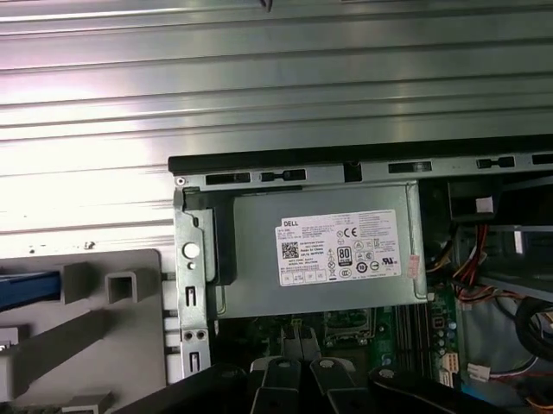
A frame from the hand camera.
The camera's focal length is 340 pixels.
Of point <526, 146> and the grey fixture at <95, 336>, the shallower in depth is point <526, 146>.
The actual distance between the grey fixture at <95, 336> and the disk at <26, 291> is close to 0.089m.
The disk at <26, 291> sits 0.285m from the camera.
